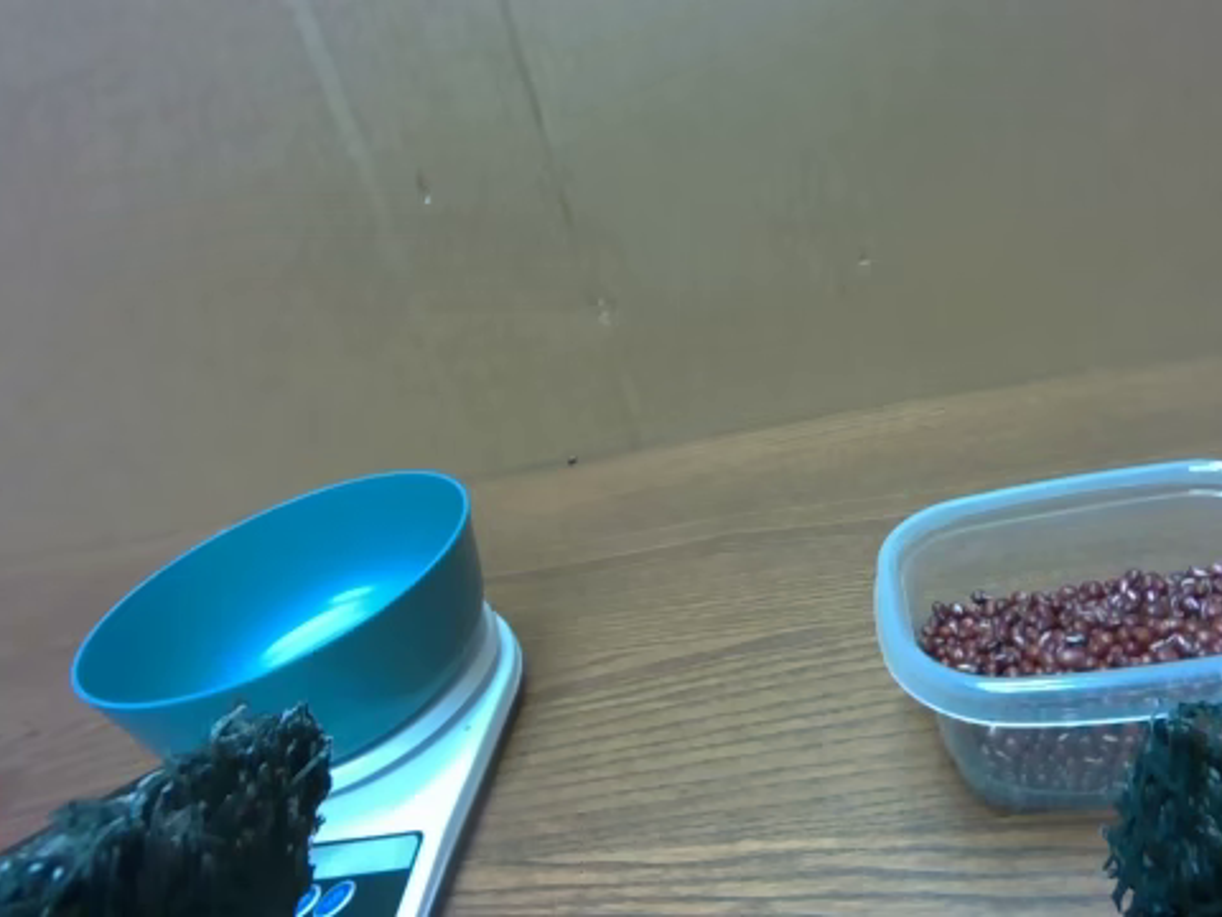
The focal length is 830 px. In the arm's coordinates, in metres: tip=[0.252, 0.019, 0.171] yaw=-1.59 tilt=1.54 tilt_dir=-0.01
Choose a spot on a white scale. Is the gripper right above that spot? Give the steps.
White scale: at (411, 785)
Where the gripper would land: below the picture
Error right in the picture ≈ -0.175 m
Error up in the picture ≈ 0.172 m
Picture right, in the arm's axes = (cos(yaw), sin(yaw)) = (cos(-1.59), sin(-1.59)) = (-0.019, -1.000)
Picture up, in the arm's axes = (-sin(yaw), cos(yaw)) = (1.000, -0.019)
Move = error right × picture right + error up × picture up = -0.175 × (-0.019, -1.000) + 0.172 × (1.000, -0.019) = (0.175, 0.172) m
New position = tip + move = (0.252, 0.019) + (0.175, 0.172) = (0.427, 0.191) m
Distance to move = √(0.175² + 0.172²) = 0.245 m
Lined up (within 0.02 m)? 0.245 ≥ 0.02, so no
